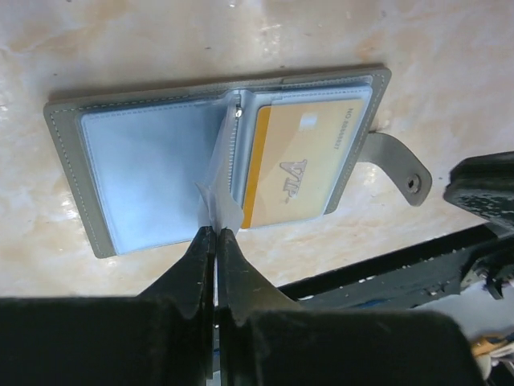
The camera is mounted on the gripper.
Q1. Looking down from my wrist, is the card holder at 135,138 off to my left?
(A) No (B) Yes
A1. B

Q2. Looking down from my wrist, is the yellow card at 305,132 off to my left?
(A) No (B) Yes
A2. A

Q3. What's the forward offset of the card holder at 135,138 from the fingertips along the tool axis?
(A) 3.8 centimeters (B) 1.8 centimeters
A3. A

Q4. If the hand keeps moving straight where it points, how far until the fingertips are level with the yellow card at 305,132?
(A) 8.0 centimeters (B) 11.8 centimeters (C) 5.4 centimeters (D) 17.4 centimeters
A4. C

